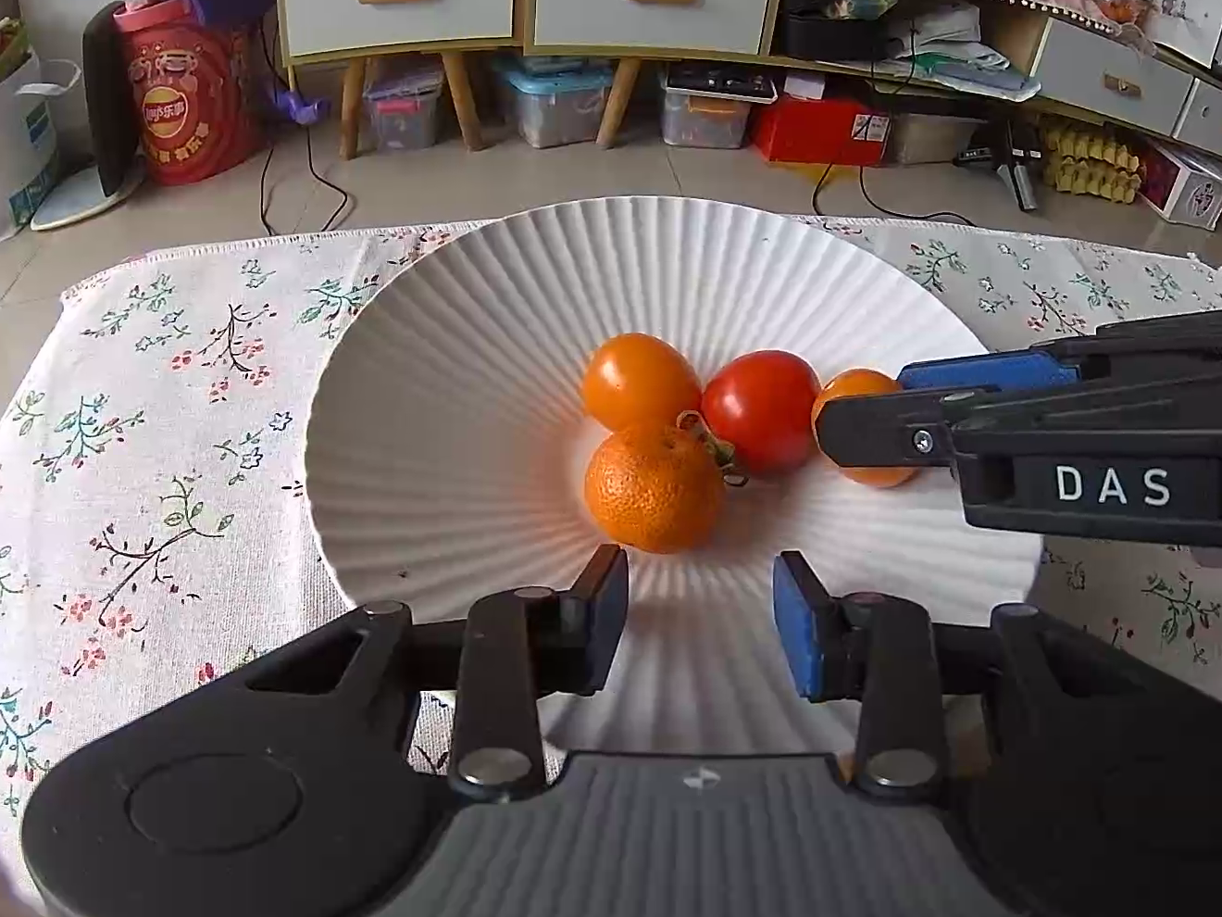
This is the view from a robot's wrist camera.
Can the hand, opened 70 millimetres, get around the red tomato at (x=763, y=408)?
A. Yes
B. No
A.
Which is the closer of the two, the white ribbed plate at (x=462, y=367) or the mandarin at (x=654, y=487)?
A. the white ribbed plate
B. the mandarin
B.
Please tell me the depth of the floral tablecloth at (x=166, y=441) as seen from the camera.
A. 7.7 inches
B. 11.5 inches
A.
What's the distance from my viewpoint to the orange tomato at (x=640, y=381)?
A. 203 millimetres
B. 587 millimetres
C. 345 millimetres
A.
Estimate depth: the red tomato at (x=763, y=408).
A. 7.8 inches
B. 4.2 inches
A.
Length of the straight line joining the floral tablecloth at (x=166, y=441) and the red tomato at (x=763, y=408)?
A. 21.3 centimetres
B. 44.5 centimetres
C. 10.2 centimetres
A.
